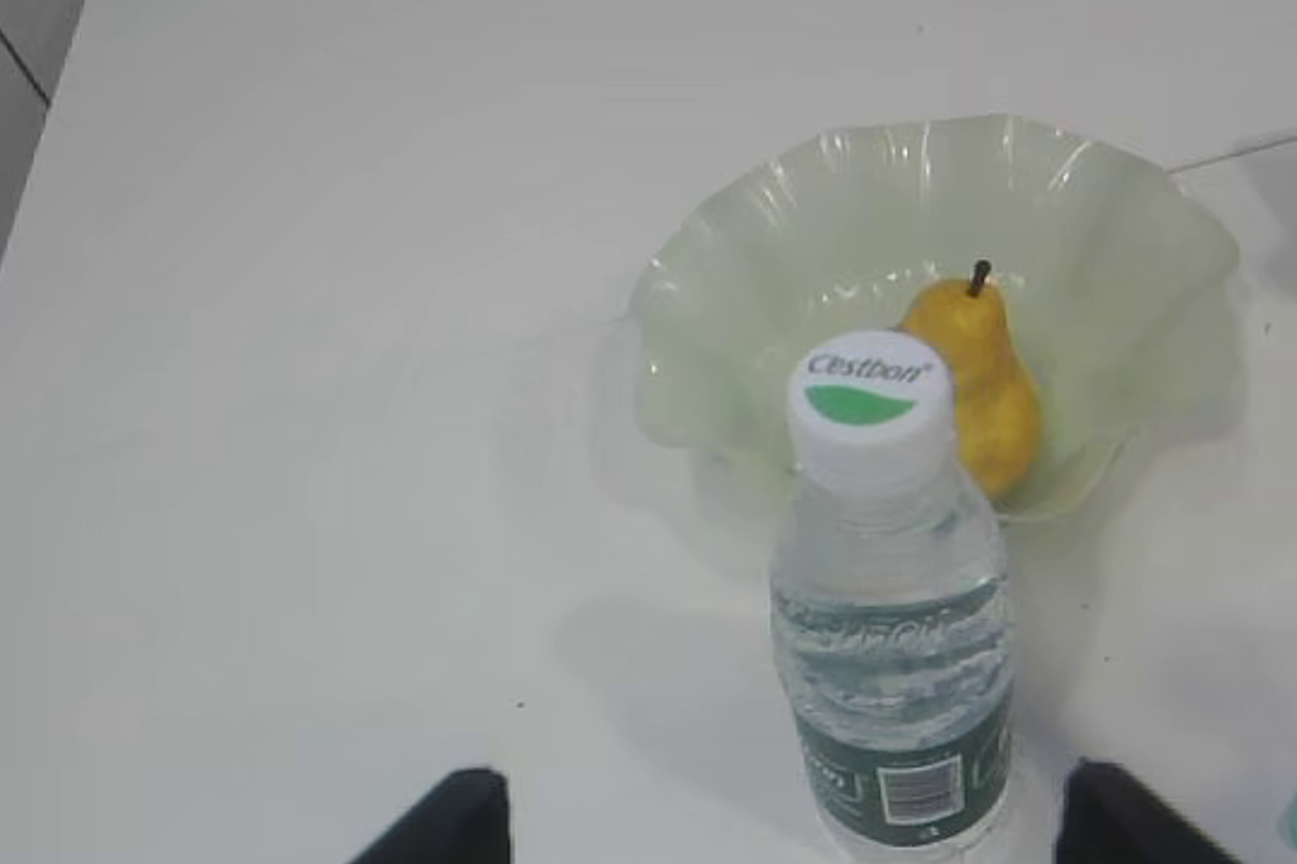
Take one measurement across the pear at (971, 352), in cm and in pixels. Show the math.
Actual span ~ 7.3 cm
Edges: (939, 283), (1027, 472)
Span in pixels = sqrt((1027 - 939)**2 + (472 - 283)**2) = 208 px
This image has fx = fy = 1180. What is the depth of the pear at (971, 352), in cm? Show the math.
Depth = focal length * actual span / span in pixels = 1180 * 7.3 / 208 = 41.4 cm
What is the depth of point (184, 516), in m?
0.492
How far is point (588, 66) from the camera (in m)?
0.669
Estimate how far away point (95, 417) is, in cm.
54.0
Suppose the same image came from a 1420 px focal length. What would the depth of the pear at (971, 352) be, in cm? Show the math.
Depth = focal length * actual span / span in pixels = 1420 * 7.3 / 208 = 49.8 cm
